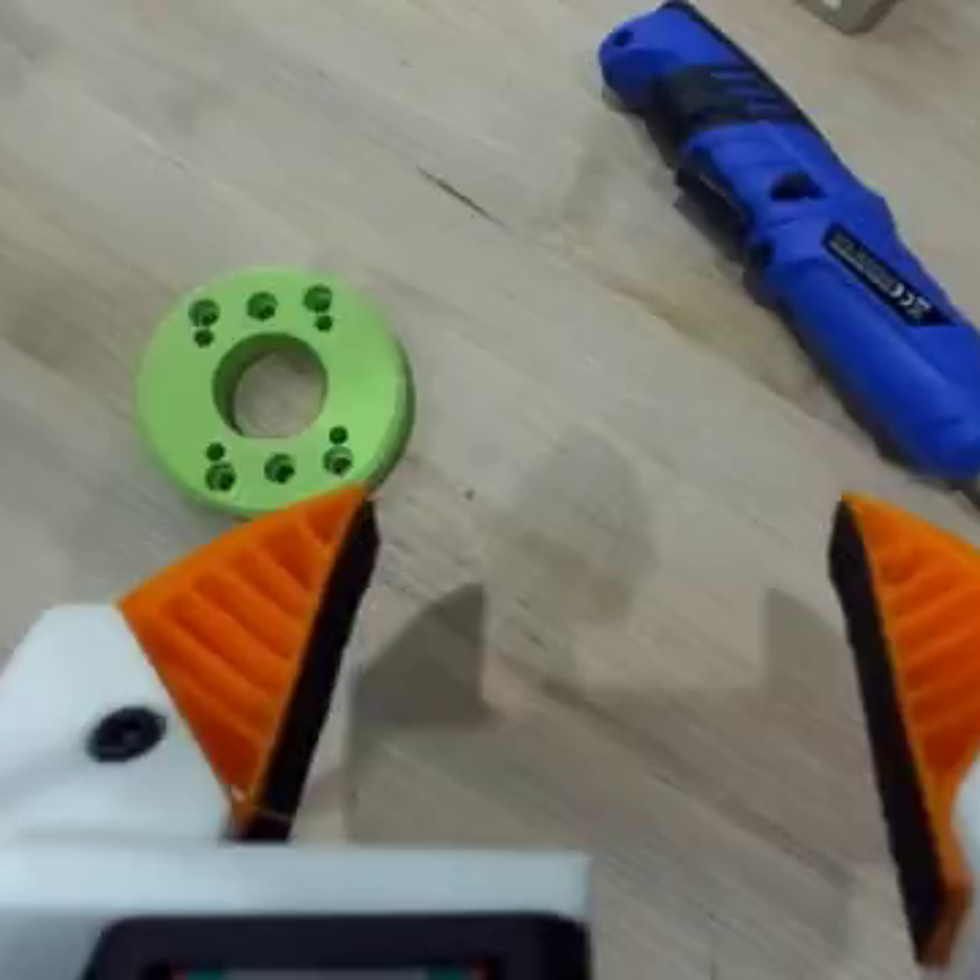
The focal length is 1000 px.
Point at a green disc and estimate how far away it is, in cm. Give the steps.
Location: (259, 311)
Edges: (140, 420), (401, 353)
Apparent span = sqrt((401 - 140)**2 + (420 - 353)**2) = 269 px
Physical span ~ 8.8 cm
Depth = focal length * physical span / apparent span = 1000 * 8.8 / 269 = 32.7 cm
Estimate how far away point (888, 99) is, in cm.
39.7
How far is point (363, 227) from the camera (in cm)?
36.9
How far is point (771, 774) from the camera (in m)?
0.340
